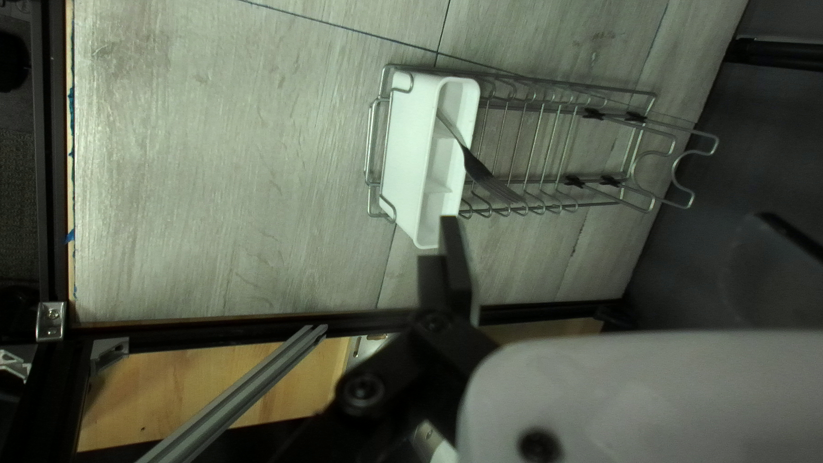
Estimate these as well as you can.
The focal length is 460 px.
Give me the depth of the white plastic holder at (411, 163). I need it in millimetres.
423
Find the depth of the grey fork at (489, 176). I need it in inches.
15.9
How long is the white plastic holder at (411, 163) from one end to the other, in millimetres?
152
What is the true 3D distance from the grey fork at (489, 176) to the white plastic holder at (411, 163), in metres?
0.072
